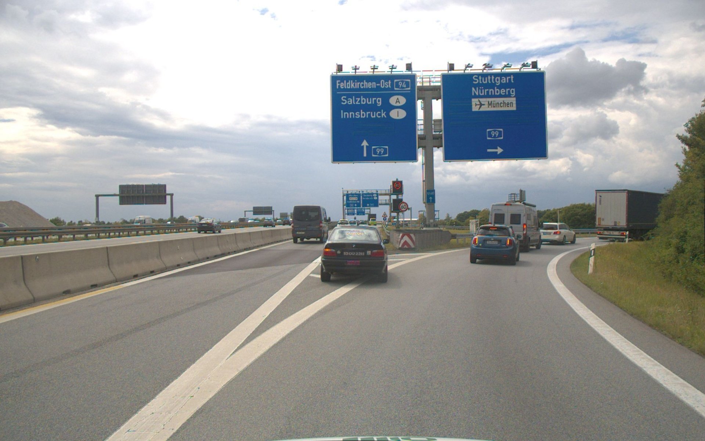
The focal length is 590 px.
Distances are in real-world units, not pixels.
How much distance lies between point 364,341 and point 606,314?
16.4ft

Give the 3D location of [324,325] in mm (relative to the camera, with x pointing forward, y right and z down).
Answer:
(8608, -488, 1501)

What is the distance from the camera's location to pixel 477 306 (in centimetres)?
1088

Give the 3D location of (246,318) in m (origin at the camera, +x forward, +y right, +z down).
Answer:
(9.18, -1.73, 1.50)

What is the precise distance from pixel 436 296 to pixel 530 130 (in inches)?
1184

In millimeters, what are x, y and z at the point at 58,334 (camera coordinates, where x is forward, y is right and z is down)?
(7887, -3990, 1493)

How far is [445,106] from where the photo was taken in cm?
3954

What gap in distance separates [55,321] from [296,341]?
406 centimetres

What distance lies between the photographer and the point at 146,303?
35.0 ft

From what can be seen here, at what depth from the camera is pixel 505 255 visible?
21738mm

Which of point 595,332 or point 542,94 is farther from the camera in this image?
point 542,94

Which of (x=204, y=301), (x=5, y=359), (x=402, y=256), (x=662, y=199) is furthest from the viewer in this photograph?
(x=662, y=199)

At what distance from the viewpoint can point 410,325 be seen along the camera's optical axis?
8.85 meters

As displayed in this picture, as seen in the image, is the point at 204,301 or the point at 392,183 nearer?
the point at 204,301

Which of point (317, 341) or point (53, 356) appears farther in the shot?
point (317, 341)

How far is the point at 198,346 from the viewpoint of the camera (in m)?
7.18

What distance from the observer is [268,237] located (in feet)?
121

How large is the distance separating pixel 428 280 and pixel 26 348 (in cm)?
1015

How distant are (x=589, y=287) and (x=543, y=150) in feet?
86.5

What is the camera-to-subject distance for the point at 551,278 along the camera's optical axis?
16.8 m

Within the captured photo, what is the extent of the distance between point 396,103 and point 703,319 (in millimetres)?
31711

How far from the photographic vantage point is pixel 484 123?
1558 inches

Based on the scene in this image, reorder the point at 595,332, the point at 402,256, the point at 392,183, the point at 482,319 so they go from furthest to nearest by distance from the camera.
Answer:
the point at 392,183
the point at 402,256
the point at 482,319
the point at 595,332
